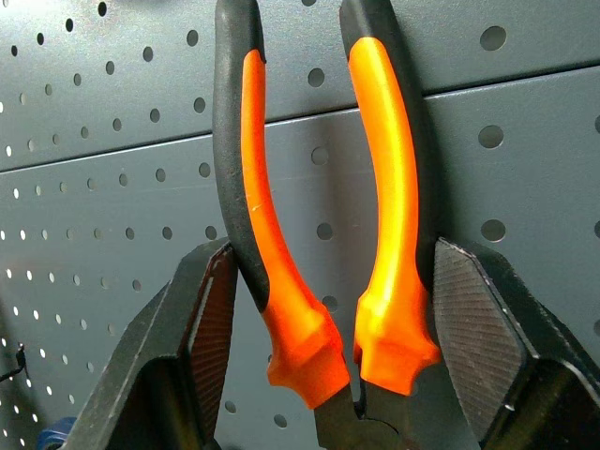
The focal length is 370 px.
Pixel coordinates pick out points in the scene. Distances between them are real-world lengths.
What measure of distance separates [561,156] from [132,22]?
0.564 feet

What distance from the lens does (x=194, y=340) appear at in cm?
6.3

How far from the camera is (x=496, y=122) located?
104mm

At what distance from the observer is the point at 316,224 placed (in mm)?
136

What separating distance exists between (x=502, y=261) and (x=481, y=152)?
0.045m

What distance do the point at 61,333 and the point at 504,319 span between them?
25.6cm

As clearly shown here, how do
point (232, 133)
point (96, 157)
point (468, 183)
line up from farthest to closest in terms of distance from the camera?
point (96, 157)
point (468, 183)
point (232, 133)

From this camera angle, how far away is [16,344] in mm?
266

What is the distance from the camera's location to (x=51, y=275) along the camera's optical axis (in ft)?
0.748

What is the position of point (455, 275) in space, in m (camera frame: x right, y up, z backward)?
(0.035, -0.011, -0.079)

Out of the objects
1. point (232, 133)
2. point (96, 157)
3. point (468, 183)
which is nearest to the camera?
point (232, 133)

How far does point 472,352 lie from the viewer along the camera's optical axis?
7.2cm

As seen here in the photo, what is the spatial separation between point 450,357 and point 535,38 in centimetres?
8.6

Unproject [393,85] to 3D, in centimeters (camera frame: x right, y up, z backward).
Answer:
(2.3, 3.2, -8.7)

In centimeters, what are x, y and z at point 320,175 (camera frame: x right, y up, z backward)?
(0.9, 1.7, -13.2)

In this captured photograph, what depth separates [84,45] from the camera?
0.588 feet

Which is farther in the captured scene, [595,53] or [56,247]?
[56,247]

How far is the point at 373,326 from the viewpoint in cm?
8.4

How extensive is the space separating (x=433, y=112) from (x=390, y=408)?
0.272ft

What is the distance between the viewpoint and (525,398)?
60mm

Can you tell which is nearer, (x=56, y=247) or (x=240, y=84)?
(x=240, y=84)

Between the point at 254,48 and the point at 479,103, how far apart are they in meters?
0.065

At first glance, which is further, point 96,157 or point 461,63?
point 96,157
